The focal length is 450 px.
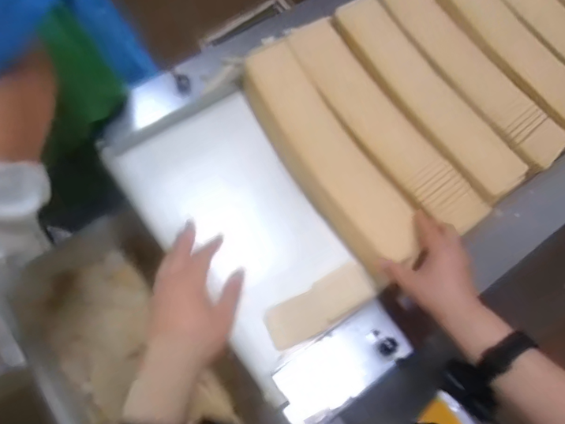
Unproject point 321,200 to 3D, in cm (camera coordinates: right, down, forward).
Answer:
(5.3, -1.3, 60.8)

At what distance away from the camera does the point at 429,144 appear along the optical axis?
2.075 ft

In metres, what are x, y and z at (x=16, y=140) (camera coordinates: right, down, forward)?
(-0.220, -0.057, 0.387)

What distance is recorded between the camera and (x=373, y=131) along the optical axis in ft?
2.06

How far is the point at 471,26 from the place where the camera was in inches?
28.91

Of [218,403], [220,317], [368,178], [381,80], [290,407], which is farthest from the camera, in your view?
[218,403]

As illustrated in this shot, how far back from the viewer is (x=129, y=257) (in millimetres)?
973

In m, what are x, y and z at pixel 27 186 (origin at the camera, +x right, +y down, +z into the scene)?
(-0.217, -0.019, 0.392)

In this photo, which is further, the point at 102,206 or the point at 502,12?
the point at 102,206

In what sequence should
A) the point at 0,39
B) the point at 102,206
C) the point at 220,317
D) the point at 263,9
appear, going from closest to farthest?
the point at 0,39 < the point at 220,317 < the point at 102,206 < the point at 263,9

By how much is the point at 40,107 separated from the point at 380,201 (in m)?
0.39

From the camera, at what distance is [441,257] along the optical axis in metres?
0.52

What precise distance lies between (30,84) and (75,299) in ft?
2.17

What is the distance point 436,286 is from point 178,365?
0.956ft

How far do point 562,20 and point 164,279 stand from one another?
2.390ft

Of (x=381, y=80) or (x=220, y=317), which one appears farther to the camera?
(x=381, y=80)

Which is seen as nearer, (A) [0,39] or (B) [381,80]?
(A) [0,39]

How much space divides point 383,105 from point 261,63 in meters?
0.18

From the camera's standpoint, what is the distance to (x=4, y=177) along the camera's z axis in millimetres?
377

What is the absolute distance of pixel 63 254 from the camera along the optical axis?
942 mm

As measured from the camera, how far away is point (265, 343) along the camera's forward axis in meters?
0.55

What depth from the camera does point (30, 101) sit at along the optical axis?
1.288 feet

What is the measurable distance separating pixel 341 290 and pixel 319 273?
0.04 meters
